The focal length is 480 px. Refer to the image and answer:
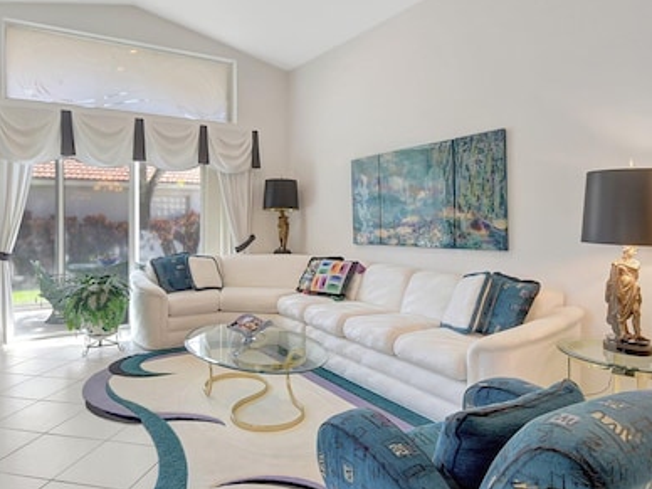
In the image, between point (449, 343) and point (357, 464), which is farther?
point (449, 343)

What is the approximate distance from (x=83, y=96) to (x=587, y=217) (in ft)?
15.8

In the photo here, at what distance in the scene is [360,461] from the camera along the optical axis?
1293 millimetres

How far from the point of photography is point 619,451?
0.95 meters

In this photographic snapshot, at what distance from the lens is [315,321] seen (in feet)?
13.0

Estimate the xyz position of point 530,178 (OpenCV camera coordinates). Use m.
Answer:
(1.41, -0.46, 3.33)

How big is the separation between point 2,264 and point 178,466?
3.32m

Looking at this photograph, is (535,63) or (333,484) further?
(535,63)

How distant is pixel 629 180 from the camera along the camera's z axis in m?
2.32

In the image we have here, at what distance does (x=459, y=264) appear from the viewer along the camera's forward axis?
3.90 metres

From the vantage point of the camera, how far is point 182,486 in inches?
89.2

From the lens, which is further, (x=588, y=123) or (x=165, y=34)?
(x=165, y=34)

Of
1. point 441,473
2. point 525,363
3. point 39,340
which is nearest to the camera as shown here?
point 441,473

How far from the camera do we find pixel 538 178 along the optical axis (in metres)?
3.28

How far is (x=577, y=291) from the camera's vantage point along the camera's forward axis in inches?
122

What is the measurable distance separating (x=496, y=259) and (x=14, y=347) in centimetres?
445

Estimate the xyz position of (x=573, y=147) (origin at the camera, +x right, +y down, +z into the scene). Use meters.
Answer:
(1.58, -0.63, 3.06)

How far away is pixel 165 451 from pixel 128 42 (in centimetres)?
432

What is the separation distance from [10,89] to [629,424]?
5516 mm

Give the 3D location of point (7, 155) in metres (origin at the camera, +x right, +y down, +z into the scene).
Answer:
(-3.03, -0.86, 4.49)

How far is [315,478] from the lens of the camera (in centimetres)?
233

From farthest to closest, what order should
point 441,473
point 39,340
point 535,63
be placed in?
point 39,340 → point 535,63 → point 441,473

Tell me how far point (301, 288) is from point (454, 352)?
223 centimetres
